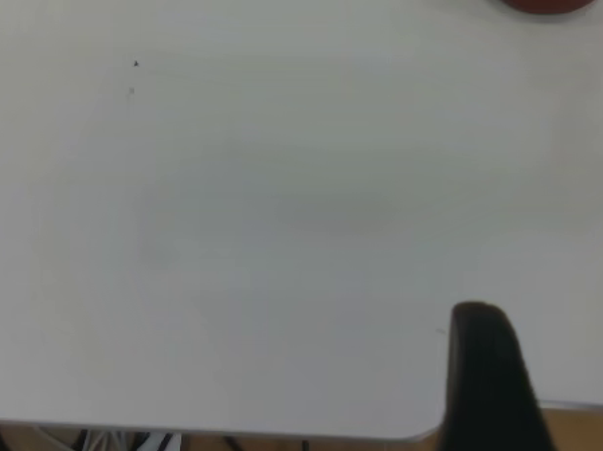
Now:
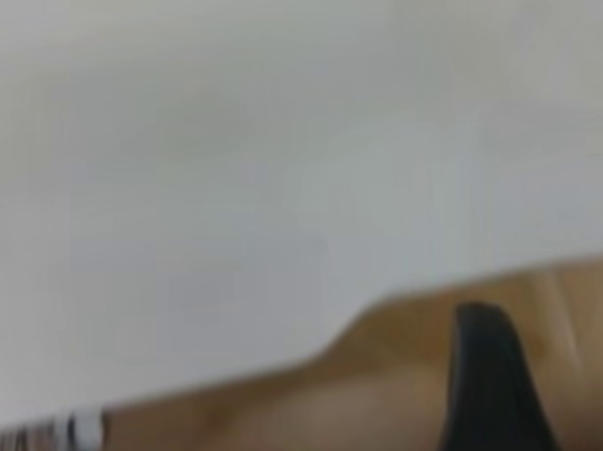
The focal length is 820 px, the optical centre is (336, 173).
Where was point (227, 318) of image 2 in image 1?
[333, 382]
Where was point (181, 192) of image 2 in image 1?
[318, 255]
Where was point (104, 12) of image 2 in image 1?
[289, 86]
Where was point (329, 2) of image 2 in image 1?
[491, 115]
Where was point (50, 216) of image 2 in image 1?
[199, 249]
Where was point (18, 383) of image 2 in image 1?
[133, 392]
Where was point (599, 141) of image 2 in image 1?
out of view
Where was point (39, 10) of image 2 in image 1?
[235, 73]
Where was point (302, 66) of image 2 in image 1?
[454, 167]
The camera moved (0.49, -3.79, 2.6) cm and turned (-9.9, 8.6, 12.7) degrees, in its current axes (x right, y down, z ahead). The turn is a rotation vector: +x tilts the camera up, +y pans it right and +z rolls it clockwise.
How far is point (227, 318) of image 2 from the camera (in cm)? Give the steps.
Match in image 1: (333, 382)
Lens distortion: small
Without the rotation = (333, 382) rotated by (9.9, -8.6, -12.7) degrees = (241, 247)
Shift in y = 247 - 318 = -71 px
Pixels from centre = 247 - 173 = 74 px
Depth = (focal length * move down - pixels from centre * move ahead) / shift = (820 * (-3.79) - 74 * 2.6) / (-71) = (-3107.8 - 192.4) / (-71) = -3300.2 / (-71) = 46.5 cm
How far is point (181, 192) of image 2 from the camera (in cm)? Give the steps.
Match in image 1: (318, 255)
Lens distortion: small
Without the rotation = (318, 255) rotated by (9.9, -8.6, -12.7) degrees = (197, 130)
Shift in y = 130 - 192 = -62 px
Pixels from centre = 130 - 173 = -43 px
Depth = (focal length * move down - pixels from centre * move ahead) / shift = (820 * (-3.79) - (-43) * 2.6) / (-62) = (-3107.8 - (-111.8)) / (-62) = -2996 / (-62) = 48.3 cm
